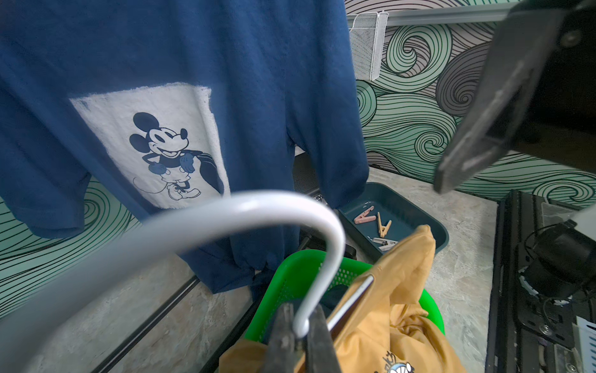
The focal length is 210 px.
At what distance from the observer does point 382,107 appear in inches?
29.38

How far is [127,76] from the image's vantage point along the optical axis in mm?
235

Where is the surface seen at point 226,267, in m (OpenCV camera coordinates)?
(-0.155, 0.165, 0.465)

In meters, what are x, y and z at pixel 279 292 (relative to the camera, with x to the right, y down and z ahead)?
(-0.034, 0.178, 0.380)

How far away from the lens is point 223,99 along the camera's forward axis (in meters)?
0.248

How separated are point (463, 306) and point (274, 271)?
37.6cm

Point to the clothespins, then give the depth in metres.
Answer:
(363, 217), 0.596 metres

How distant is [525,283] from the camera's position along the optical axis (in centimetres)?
41.8

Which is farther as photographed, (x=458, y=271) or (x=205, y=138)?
(x=458, y=271)

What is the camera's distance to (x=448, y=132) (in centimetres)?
66.8

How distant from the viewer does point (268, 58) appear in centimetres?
22.9

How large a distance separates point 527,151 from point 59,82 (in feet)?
1.342

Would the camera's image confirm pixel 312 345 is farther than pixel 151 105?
No

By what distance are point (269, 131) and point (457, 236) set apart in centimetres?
54.1

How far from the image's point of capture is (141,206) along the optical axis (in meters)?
0.335

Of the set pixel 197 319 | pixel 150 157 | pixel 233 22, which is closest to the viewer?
pixel 233 22

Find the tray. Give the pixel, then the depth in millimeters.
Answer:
[409,206], 556 millimeters

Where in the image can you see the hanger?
[259,201]

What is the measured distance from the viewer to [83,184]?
0.310 metres

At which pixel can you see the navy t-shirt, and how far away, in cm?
[259, 77], 23.4 cm

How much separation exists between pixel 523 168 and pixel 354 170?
0.645 m
